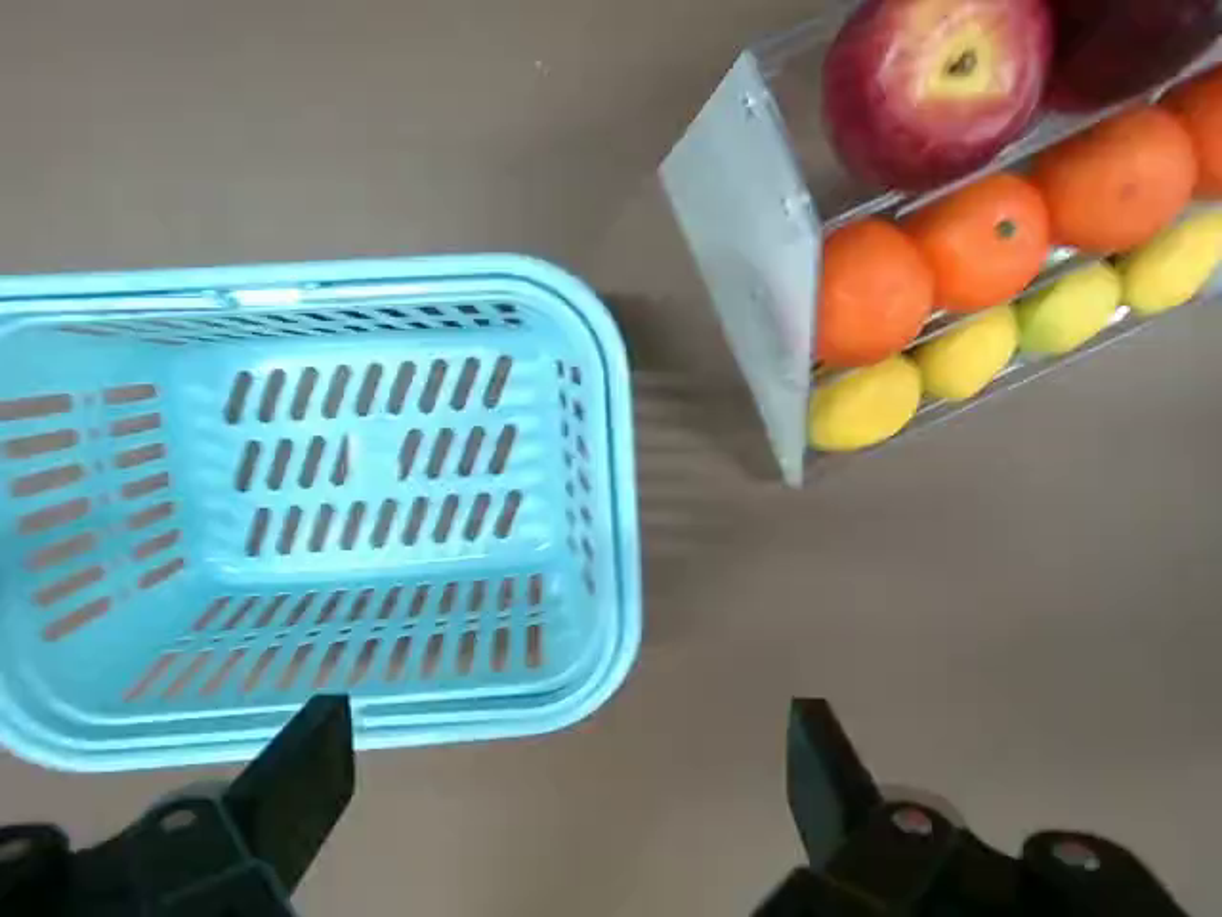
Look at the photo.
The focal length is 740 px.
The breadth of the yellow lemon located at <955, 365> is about four centimetres.
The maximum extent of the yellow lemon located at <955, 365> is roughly seven centimetres.
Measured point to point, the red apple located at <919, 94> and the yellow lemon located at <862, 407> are twenty-four centimetres apart.
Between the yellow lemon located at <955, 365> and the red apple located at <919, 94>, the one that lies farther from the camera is the yellow lemon.
